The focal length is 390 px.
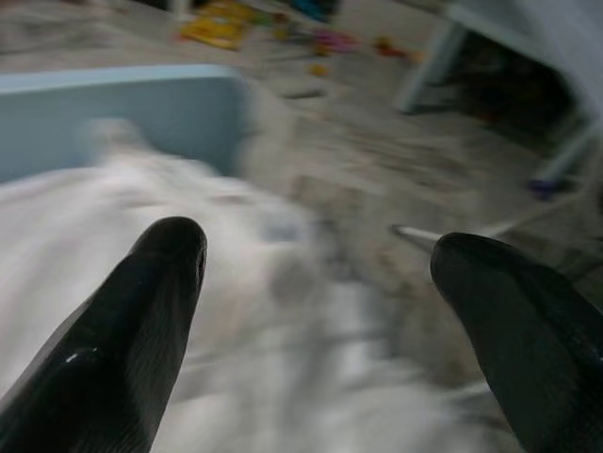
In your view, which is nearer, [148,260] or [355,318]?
[148,260]

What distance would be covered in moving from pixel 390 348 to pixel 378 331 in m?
0.013

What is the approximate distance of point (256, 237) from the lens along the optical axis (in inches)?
8.53

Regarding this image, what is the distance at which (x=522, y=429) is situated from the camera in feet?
0.232

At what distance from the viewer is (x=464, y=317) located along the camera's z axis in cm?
9.2

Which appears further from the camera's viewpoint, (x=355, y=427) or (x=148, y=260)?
(x=355, y=427)

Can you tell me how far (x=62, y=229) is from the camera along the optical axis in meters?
0.181

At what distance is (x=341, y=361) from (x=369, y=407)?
0.029 meters

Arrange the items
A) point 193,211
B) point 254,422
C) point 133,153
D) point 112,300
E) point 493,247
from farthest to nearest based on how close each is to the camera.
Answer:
point 133,153, point 193,211, point 254,422, point 493,247, point 112,300

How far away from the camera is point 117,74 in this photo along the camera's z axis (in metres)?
0.298

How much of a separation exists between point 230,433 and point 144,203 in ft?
0.411

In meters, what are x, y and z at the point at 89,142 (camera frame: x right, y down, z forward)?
(-0.167, -0.067, 0.299)

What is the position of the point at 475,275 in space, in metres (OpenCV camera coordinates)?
(0.038, 0.010, 0.085)

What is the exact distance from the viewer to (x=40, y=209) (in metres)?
0.194

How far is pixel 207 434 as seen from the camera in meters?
0.162

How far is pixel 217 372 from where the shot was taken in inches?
6.84

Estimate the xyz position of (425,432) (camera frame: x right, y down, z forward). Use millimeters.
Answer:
(59, 98, 184)

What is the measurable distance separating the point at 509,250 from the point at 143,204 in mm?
185

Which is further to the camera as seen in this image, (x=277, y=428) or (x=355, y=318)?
(x=355, y=318)

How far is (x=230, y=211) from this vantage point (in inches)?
9.00

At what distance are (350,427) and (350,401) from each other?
1.3 cm

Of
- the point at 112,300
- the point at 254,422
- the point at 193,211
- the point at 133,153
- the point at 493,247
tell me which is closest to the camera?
the point at 112,300

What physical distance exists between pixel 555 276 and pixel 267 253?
0.156m
